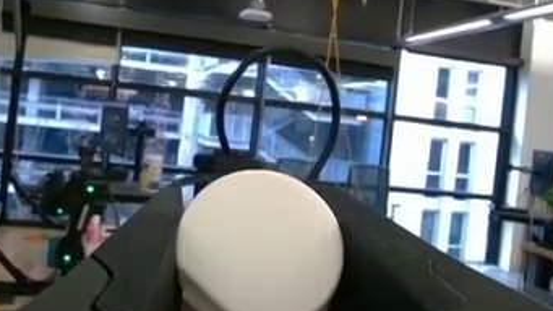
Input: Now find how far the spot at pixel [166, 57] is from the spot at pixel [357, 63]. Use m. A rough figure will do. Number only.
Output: 1.6
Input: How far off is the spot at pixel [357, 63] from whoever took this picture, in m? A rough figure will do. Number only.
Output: 4.6
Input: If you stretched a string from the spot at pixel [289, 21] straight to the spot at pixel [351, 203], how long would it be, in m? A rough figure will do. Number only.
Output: 4.6
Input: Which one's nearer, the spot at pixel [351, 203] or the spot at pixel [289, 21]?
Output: spot at pixel [351, 203]
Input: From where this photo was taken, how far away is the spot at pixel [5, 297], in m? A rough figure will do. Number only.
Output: 1.4
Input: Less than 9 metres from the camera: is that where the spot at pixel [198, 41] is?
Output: Yes
